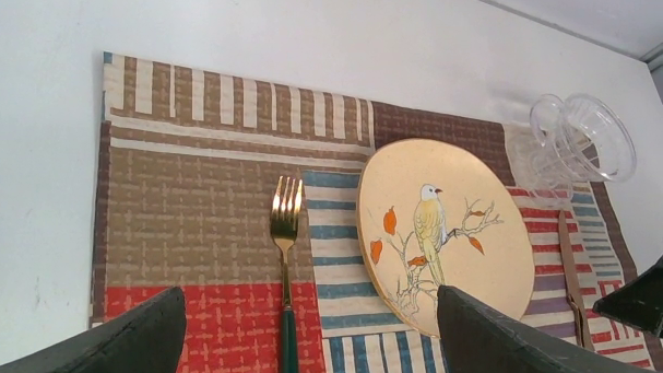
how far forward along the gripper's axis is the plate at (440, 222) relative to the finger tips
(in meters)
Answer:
0.200 m
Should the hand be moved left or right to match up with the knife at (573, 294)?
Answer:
Right
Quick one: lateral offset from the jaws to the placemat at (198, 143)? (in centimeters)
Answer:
Left: 9.4 cm
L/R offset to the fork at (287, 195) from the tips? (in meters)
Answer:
Left: 0.021 m
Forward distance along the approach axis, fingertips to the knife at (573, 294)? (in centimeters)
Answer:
17.2 cm
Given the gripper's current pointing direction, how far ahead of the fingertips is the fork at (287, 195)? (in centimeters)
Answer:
18.4 cm
